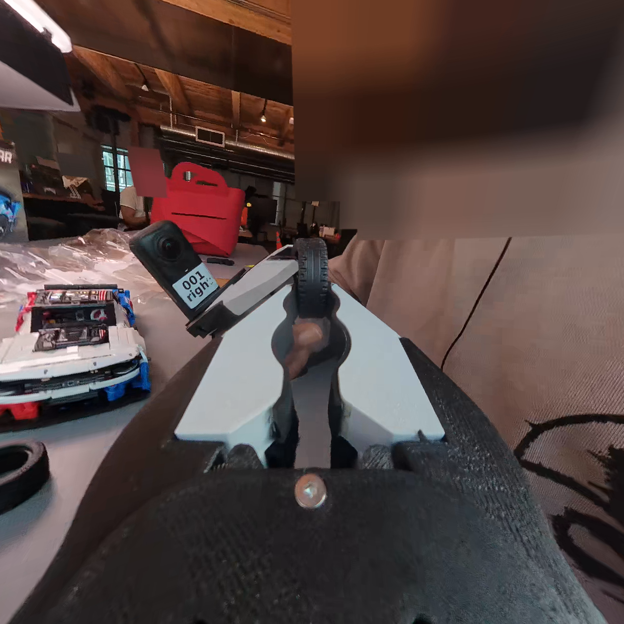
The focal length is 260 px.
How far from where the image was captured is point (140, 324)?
1.409ft

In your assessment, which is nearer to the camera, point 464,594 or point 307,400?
point 464,594

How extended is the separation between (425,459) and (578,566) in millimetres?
203

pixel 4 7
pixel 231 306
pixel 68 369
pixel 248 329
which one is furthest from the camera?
pixel 4 7

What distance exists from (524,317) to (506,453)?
6.21 inches

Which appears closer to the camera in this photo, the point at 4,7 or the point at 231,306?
the point at 231,306

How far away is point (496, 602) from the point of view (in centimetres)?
3.8

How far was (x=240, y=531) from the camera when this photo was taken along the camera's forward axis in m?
0.045

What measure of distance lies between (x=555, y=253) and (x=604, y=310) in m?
0.044

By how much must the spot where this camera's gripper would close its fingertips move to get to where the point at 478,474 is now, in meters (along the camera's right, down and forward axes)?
(0.036, 0.050, -0.096)

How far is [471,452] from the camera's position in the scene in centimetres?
6.0

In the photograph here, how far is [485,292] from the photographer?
8.08 inches

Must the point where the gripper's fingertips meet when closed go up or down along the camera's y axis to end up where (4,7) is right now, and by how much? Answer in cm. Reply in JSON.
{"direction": "up", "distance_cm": 34.0}

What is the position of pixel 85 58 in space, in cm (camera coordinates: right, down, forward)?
(-352.8, -393.8, 407.4)

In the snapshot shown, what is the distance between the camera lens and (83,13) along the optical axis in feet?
9.126

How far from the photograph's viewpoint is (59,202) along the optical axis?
2557 mm

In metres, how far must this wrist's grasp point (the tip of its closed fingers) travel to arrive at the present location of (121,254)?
0.615

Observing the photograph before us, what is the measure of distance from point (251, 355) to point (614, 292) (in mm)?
196

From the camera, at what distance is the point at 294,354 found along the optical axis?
22.9cm

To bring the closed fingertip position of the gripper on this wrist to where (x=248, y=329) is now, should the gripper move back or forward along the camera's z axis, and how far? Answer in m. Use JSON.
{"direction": "back", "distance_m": 0.054}

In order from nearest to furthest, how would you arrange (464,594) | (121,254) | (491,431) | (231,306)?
(464,594), (491,431), (231,306), (121,254)

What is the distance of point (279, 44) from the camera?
10.452 feet

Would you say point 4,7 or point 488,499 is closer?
point 488,499

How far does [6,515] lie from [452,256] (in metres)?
0.367

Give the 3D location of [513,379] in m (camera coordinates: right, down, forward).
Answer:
(0.138, 0.046, 0.180)

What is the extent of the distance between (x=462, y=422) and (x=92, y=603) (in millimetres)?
77

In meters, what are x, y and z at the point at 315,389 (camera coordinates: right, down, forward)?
(0.005, 0.099, 0.335)
